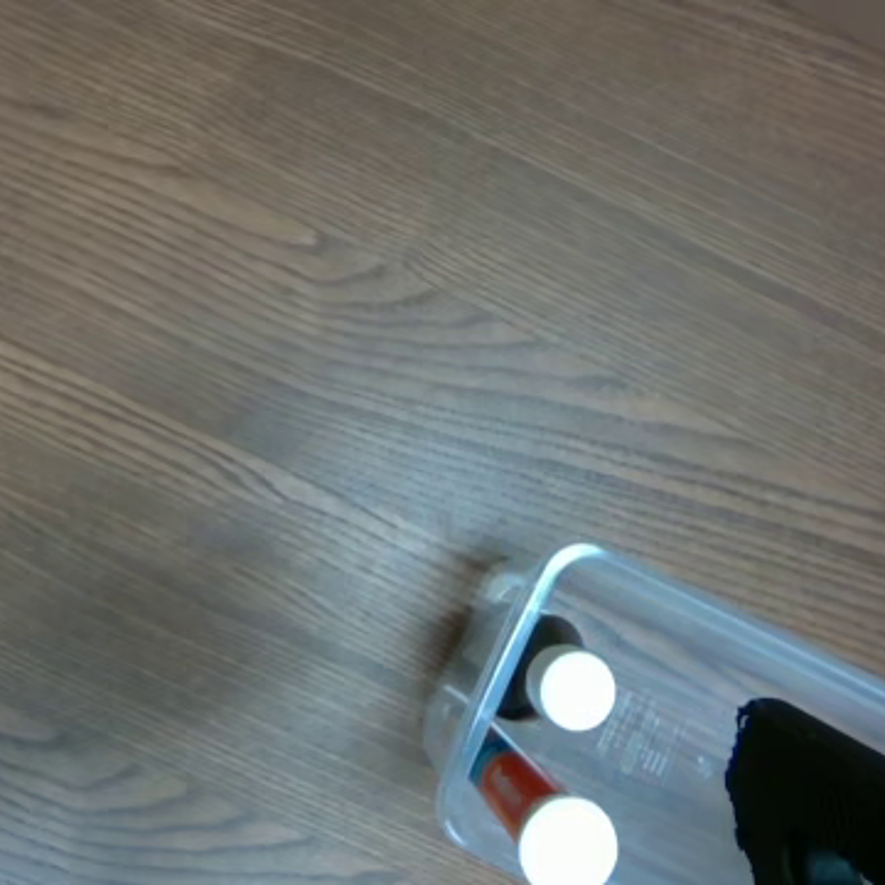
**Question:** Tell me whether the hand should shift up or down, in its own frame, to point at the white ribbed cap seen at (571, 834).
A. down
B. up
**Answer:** A

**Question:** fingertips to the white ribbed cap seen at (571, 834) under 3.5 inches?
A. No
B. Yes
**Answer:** A

